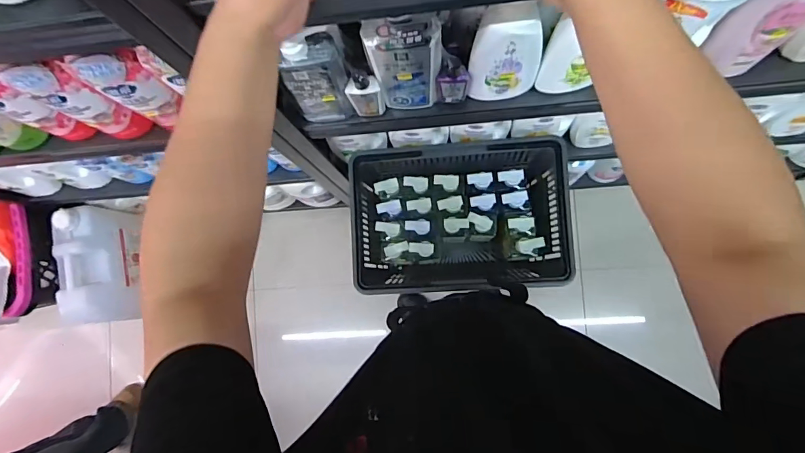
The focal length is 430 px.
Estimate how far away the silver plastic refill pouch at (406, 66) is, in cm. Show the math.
Edge pixels: (402, 15), (402, 109)
Actual span ≈ 13.7 cm
Span in the image = 109 - 15 = 94 px
Distance = focal length · actual span / span in the image = 430 · 13.7 / 94 = 62.7 cm
